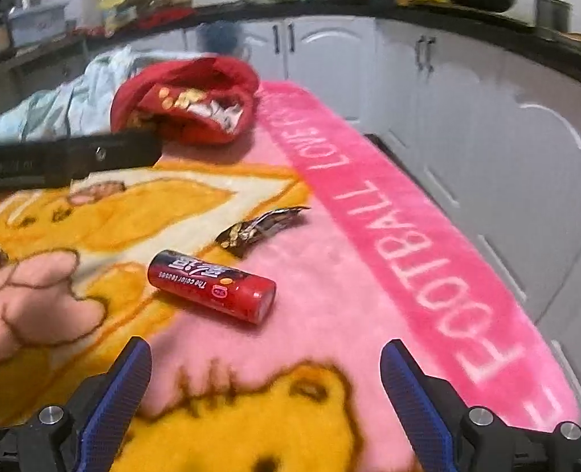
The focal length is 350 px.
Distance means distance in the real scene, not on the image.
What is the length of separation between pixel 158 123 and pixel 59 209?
209 mm

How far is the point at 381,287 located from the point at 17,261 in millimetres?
352

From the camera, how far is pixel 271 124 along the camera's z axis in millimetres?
513

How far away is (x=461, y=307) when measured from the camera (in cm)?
23.2

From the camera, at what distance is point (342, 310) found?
0.235 meters

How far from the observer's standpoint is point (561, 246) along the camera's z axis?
58.5 centimetres

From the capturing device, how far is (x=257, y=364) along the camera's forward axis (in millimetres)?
203

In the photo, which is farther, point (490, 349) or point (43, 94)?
point (43, 94)

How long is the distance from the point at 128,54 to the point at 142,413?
1.878ft

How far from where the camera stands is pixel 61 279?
263 mm

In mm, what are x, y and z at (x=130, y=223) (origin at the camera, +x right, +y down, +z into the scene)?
(-158, -14, 323)

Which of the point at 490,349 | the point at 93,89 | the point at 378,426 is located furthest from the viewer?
the point at 93,89

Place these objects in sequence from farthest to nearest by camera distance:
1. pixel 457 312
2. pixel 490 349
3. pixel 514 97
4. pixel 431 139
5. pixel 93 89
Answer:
1. pixel 431 139
2. pixel 514 97
3. pixel 93 89
4. pixel 457 312
5. pixel 490 349

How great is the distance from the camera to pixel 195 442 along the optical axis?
16.1cm

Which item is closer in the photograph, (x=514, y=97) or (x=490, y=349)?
(x=490, y=349)

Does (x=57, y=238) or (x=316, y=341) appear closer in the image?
(x=316, y=341)

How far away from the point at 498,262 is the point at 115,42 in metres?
1.595

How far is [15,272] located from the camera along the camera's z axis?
0.270 m

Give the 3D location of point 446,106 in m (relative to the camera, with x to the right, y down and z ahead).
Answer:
(0.498, -0.413, 0.976)

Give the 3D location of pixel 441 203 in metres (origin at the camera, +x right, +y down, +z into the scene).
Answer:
(0.521, -0.115, 1.125)

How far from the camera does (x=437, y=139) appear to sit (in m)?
1.080

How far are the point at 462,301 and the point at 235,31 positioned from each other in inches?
54.08

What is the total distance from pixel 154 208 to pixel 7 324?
189 millimetres
